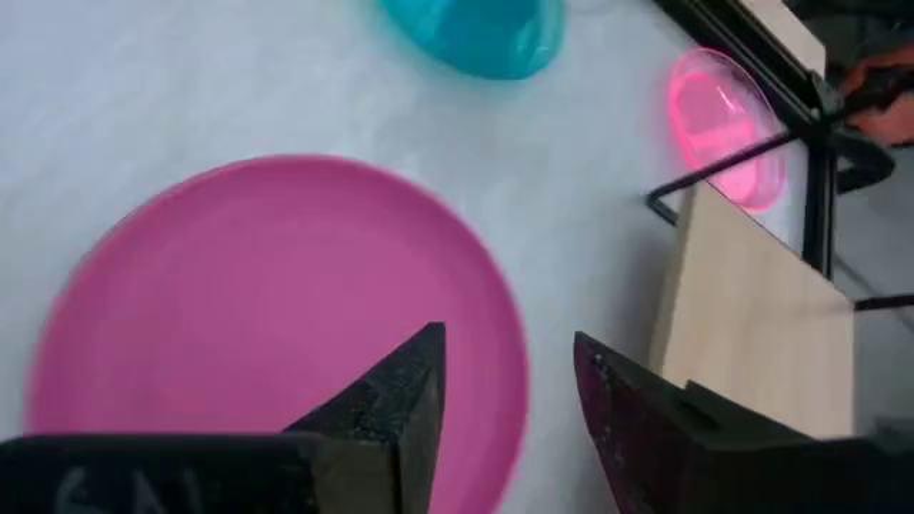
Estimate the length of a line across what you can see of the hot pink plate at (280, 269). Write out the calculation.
True size: about 21.2 cm
Edges: (75, 273), (526, 362)
Size in pixels = sqrt((526 - 75)^2 + (362 - 273)^2) = 460 px
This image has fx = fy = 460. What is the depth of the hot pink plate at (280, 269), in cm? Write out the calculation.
Depth = focal length * true size / size in pixels = 460 * 21.2 / 460 = 21.2 cm
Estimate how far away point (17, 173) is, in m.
0.181
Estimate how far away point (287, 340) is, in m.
0.213
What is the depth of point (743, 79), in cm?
43.1
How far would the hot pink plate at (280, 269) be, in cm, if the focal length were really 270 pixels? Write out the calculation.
Depth = focal length * true size / size in pixels = 270 * 21.2 / 460 = 12.4 cm
